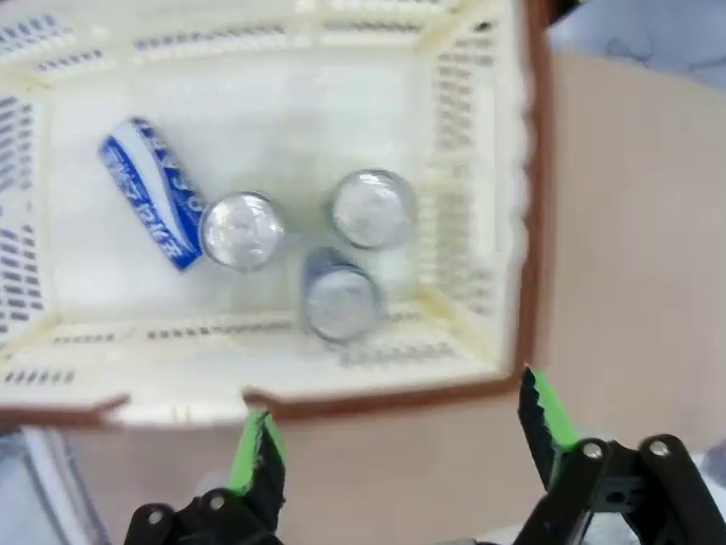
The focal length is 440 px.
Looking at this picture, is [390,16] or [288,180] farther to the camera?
[288,180]

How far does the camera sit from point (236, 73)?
354 mm

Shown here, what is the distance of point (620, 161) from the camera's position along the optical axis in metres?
0.430

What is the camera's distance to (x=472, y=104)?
0.883 feet

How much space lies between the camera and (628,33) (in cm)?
116.0

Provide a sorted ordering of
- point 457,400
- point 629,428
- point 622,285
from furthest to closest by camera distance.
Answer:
point 629,428 → point 622,285 → point 457,400

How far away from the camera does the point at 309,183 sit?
0.383 metres

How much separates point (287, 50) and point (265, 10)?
97mm

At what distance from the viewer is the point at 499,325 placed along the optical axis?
23.9cm

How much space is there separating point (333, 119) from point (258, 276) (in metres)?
0.156

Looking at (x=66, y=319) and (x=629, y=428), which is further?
(x=629, y=428)

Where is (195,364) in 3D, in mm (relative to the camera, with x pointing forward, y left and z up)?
(267, 109, -59)

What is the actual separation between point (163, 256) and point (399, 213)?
232mm

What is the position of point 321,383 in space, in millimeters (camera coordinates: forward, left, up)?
(230, 22, -59)

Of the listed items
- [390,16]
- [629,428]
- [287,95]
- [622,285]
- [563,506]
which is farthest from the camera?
[629,428]

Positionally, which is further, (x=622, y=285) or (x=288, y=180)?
(x=622, y=285)

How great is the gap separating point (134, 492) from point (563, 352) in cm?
51.9

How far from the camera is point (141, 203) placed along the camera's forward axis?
0.320 metres

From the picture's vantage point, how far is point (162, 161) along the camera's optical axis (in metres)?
0.324

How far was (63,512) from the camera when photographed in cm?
42.3

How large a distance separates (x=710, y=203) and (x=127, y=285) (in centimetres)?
71.0

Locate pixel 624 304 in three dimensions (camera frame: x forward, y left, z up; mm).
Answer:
(467, -315, -38)

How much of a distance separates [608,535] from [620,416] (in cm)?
48.4
